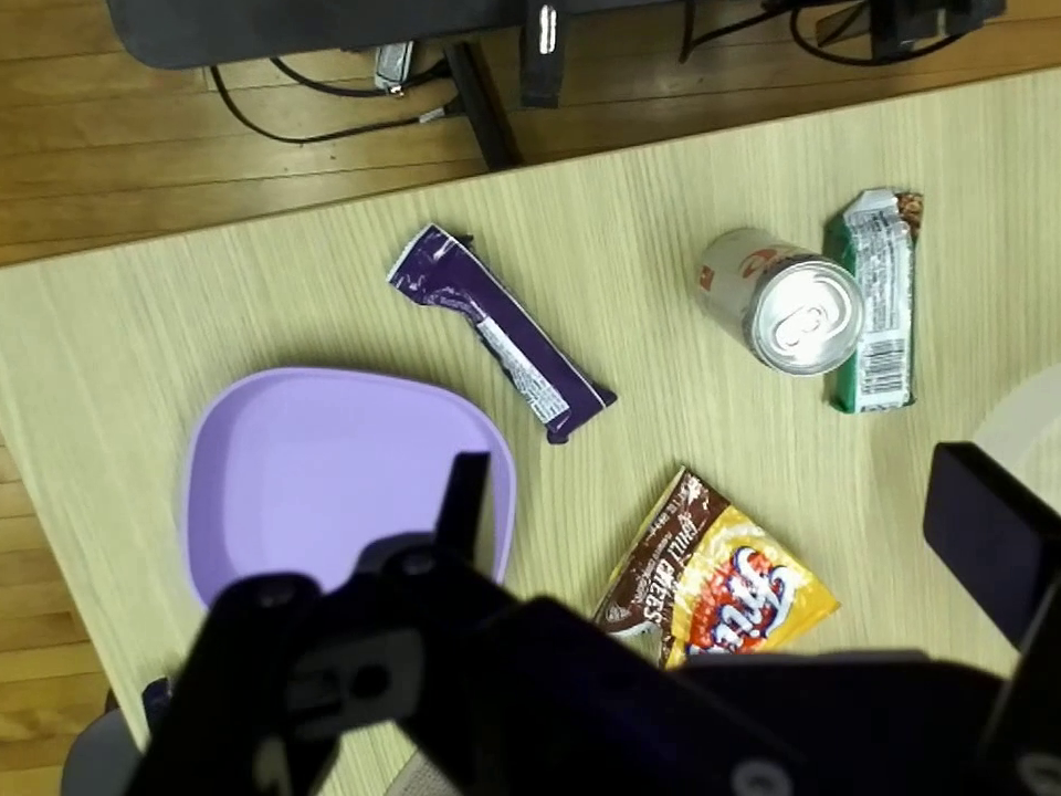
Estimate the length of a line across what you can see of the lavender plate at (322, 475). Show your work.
Actual size ≈ 18.6 cm
Edge pixels: (183, 493), (514, 463)
Size in pixels = √((514 − 183)² + (493 − 463)²) = 332 px
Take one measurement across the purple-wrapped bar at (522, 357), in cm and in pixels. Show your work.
Actual size ≈ 14.1 cm
Edge pixels: (408, 244), (587, 421)
Size in pixels = √((587 − 408)² + (421 − 244)²) = 252 px
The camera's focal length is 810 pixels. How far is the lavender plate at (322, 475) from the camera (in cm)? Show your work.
Depth = focal length × actual size ÷ size in pixels = 810 × 18.6 ÷ 332 = 45.4 cm
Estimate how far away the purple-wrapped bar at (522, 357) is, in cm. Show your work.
Depth = focal length × actual size ÷ size in pixels = 810 × 14.1 ÷ 252 = 45.3 cm
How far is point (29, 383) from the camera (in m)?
0.454
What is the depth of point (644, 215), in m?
0.451
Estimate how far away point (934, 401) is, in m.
0.500
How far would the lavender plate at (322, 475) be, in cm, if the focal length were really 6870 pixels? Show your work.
Depth = focal length × actual size ÷ size in pixels = 6870 × 18.6 ÷ 332 = 384.9 cm
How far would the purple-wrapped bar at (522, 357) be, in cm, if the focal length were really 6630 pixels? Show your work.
Depth = focal length × actual size ÷ size in pixels = 6630 × 14.1 ÷ 252 = 371.0 cm
